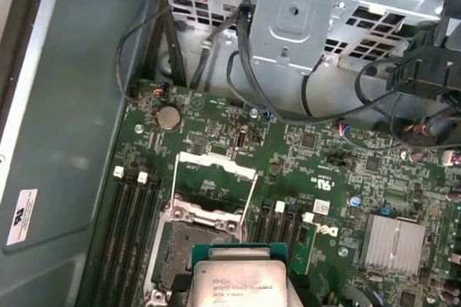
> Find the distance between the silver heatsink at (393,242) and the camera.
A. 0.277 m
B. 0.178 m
A.
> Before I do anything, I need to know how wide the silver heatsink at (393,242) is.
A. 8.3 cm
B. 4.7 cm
B.
